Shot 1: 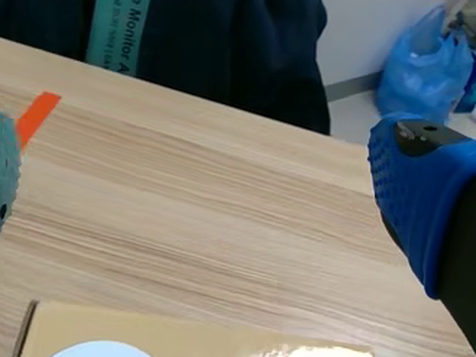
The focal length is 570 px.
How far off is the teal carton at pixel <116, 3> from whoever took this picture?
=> around 617 mm
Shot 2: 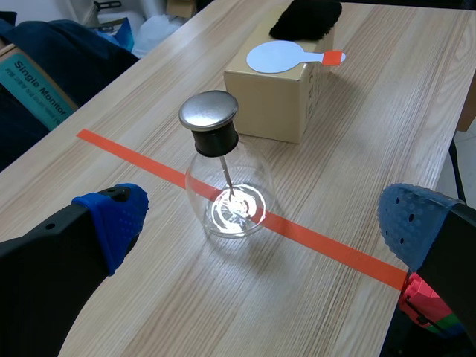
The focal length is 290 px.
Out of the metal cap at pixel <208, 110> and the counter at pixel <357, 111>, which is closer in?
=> the metal cap
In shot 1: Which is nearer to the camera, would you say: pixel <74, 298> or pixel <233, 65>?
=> pixel <74, 298>
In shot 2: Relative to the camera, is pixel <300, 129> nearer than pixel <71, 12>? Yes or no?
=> yes
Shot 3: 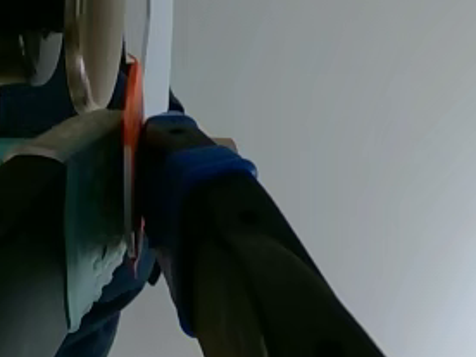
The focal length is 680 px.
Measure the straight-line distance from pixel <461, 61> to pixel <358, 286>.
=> around 567 mm
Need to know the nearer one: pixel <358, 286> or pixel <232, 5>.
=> pixel <232, 5>
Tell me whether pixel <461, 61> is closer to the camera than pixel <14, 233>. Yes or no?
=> no
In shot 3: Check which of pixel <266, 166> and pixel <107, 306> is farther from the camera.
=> pixel <266, 166>
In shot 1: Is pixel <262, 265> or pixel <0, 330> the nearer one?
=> pixel <0, 330>
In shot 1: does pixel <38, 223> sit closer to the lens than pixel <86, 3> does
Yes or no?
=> yes
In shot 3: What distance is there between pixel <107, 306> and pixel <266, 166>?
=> around 600 mm
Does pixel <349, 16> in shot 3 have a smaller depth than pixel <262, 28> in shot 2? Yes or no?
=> no
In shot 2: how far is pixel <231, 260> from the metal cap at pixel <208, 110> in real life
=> around 167 mm
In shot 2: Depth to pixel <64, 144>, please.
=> around 498 mm
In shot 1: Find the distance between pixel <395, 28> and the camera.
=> around 1874 mm
